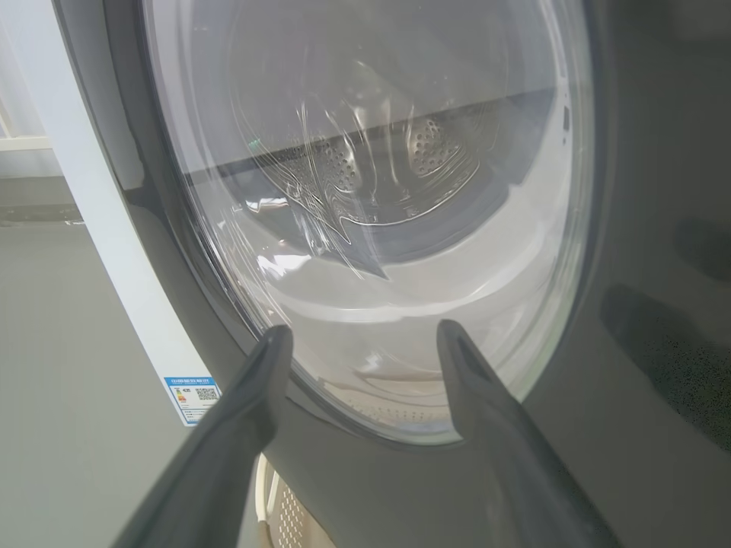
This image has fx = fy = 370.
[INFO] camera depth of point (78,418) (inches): 23
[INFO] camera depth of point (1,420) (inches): 23
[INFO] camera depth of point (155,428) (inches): 22
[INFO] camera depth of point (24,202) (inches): 44
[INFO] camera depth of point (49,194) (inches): 45
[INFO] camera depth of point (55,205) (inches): 44
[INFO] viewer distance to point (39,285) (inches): 34
